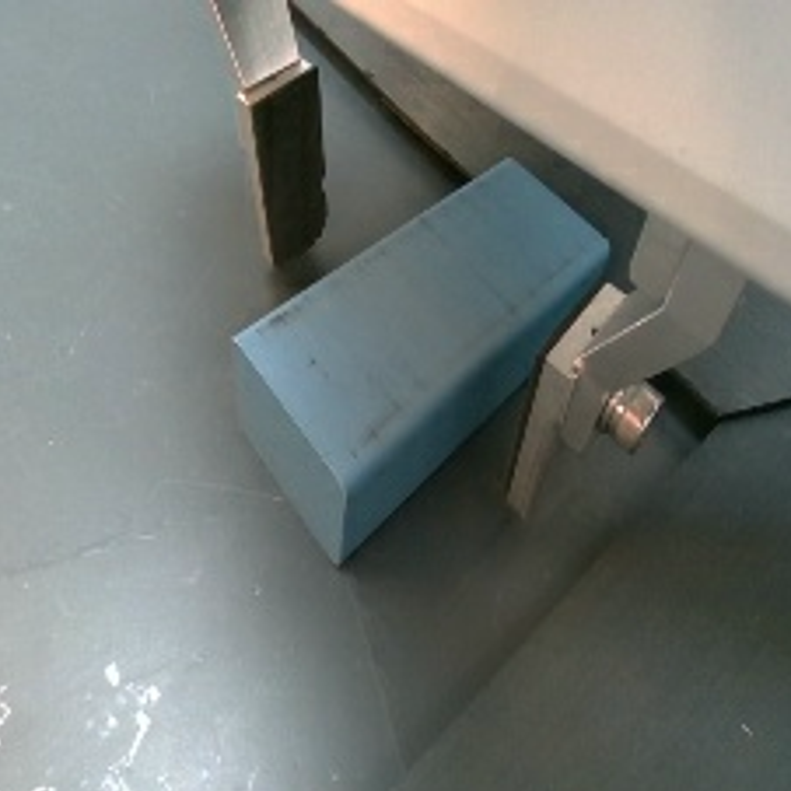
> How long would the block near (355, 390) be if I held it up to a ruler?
101 mm
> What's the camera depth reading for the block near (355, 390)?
119 mm
